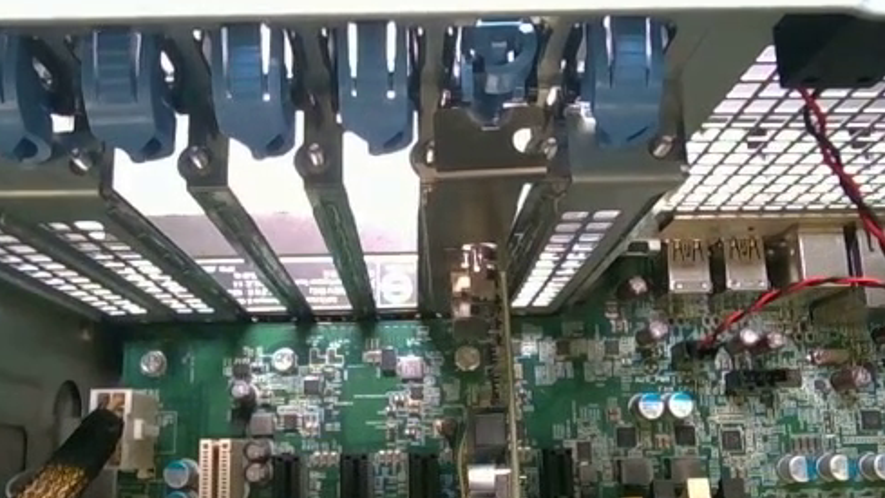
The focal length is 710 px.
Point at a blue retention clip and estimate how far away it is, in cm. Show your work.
Location: (125, 82)
Edge pixels: (86, 103), (167, 86)
Apparent span = sqrt((167 - 86)**2 + (103 - 86)**2) = 83 px
Real span ~ 1.3 cm
Distance from the camera = focal length * real span / apparent span = 710 * 1.3 / 83 = 11.1 cm
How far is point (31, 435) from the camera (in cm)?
18.8
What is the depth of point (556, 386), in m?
0.228
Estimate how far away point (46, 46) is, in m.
0.113
